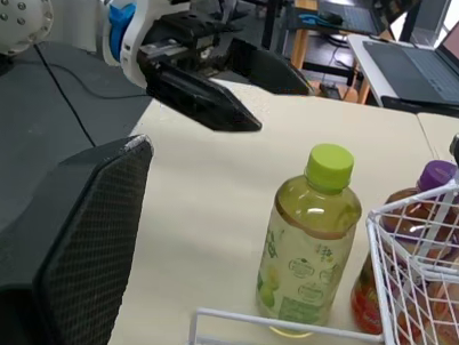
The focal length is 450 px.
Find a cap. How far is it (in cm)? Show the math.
Position in the image: (329, 168)
Endpoints: (324, 188), (335, 145)
Span in pixels = √((335 − 324)² + (188 − 145)²) = 44 px
True span ≈ 3.2 cm
Distance = focal length × true span / span in pixels = 450 × 3.2 / 44 = 32.7 cm
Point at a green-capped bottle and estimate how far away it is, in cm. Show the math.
Position in the image: (316, 210)
Endpoints: (269, 221), (350, 245)
Span in pixels = √((350 − 269)² + (245 − 221)²) = 84 px
True span ≈ 6.1 cm
Distance = focal length × true span / span in pixels = 450 × 6.1 / 84 = 32.7 cm
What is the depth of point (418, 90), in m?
1.048
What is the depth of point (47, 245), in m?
0.059
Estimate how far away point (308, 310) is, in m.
0.336
